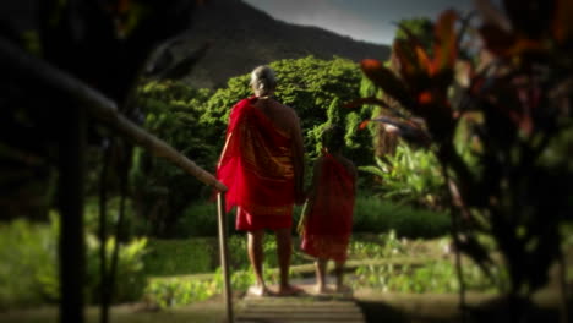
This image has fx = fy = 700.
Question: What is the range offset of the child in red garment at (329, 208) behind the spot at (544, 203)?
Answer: About 5.9 ft

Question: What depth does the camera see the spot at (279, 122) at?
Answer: About 19.1 ft

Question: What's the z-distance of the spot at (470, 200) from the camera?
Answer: About 11.0 ft

